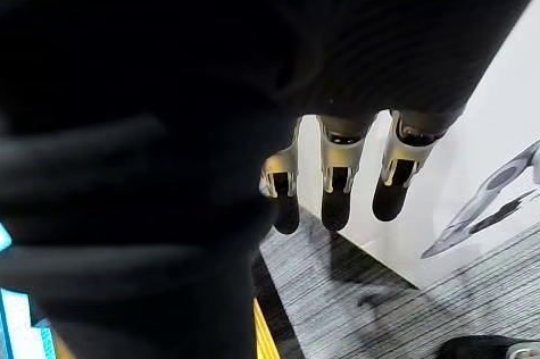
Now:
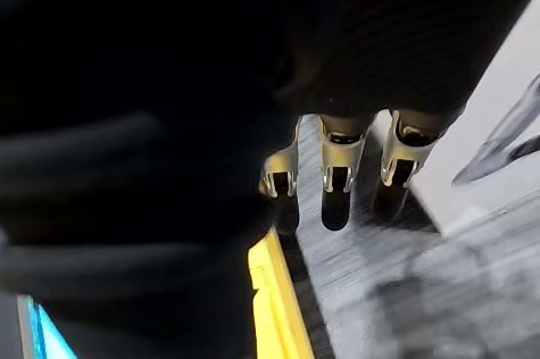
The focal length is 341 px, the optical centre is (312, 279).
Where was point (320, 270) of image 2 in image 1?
[302, 328]
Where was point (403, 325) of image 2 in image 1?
out of view
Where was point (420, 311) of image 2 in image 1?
out of view
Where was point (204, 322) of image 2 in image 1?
on the gripper
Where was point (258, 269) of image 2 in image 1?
hidden
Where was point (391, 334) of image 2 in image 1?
out of view
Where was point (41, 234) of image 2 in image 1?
on the gripper
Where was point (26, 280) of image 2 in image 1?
on the gripper
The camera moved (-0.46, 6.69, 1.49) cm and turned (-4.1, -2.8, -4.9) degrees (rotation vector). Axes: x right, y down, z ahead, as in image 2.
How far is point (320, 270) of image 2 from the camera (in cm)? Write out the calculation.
Same point in image 1: (302, 328)
Lens distortion: small
Without the rotation = (302, 328) rotated by (4.1, 2.8, 4.9) degrees = (316, 303)
Shift in y = 303 - 270 = 33 px
Pixels from centre = 303 - 279 = 24 px
Depth = (focal length * move down - pixels from centre * move ahead) / shift = (341 * 6.69 - 24 * 1.49) / 33 = (2281.29 - 35.76) / 33 = 2245.53 / 33 = 68.0 cm
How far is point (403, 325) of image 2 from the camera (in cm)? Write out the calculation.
Same point in image 1: out of view, so can't triangulate
Depth ≈ 59.9 cm
